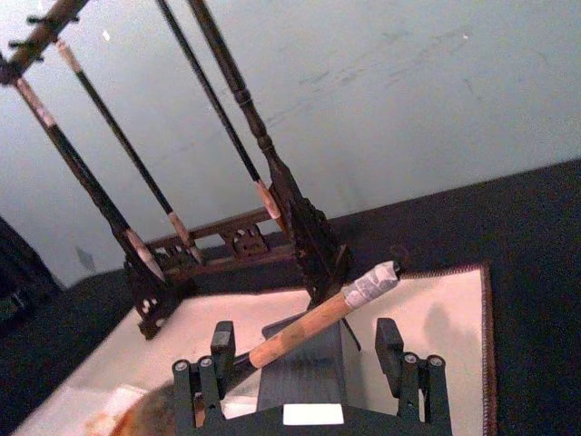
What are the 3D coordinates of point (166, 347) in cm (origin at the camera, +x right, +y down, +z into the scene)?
(-14.4, 15.3, 42.1)

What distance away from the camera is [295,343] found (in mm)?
224

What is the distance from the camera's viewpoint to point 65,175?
0.72 meters

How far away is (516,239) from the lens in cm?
30.3

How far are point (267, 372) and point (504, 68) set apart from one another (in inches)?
14.03

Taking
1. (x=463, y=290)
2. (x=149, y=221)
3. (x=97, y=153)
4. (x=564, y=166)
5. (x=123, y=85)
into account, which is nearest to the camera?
(x=463, y=290)

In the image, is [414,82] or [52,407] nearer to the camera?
[414,82]

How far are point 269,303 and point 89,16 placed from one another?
18.53 inches

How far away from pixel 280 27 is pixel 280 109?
0.10 m

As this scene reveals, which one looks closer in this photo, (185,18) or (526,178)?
(526,178)

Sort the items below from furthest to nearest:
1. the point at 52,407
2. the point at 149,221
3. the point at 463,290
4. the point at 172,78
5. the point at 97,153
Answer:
1. the point at 149,221
2. the point at 97,153
3. the point at 172,78
4. the point at 52,407
5. the point at 463,290

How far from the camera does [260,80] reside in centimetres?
45.5

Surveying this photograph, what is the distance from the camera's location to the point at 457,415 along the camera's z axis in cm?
20.3

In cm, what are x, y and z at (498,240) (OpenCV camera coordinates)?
(18.5, 1.9, 31.3)

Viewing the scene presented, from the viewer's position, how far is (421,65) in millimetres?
377

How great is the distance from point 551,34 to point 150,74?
1.577 feet

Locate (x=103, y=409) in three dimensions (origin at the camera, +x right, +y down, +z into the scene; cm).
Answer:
(-19.3, 19.9, 36.8)

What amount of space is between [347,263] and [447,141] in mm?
183

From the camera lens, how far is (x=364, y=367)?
10.22 inches

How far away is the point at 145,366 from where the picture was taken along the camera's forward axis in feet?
1.34

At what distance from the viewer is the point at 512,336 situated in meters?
0.23

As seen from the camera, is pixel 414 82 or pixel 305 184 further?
pixel 305 184

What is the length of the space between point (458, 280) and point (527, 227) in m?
0.09
